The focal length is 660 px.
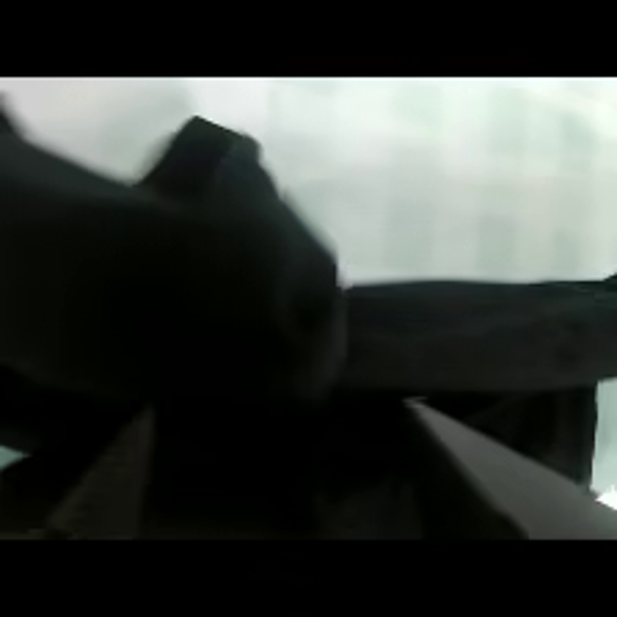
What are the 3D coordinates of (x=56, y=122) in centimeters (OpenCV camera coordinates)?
(-8.7, -7.5, 25.0)

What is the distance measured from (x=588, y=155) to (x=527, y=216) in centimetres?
8.0

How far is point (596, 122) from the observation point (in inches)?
18.27

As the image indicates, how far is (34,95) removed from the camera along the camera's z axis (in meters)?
0.245

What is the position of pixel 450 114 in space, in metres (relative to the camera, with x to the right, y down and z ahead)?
(0.092, -0.116, 0.375)

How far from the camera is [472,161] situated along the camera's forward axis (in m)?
0.390

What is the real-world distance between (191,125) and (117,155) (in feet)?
0.120

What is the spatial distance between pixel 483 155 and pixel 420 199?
0.198 ft

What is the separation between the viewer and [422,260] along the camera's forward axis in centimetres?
37.5

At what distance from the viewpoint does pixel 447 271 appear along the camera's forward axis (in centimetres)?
38.8

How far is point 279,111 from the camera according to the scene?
308 mm

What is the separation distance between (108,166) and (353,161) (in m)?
0.130

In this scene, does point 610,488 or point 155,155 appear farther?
point 610,488

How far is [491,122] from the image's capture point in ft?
1.302

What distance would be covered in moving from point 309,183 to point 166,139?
0.078m

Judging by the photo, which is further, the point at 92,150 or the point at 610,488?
the point at 610,488

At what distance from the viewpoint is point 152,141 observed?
0.273 m

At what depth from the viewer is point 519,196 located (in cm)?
42.1

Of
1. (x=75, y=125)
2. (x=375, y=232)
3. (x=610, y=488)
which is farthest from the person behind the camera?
(x=610, y=488)

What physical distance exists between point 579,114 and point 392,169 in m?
0.183

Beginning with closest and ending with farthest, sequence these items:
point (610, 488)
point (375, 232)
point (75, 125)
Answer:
point (75, 125) → point (375, 232) → point (610, 488)

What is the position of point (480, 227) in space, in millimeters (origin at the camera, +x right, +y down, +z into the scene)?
(117, -56, 402)
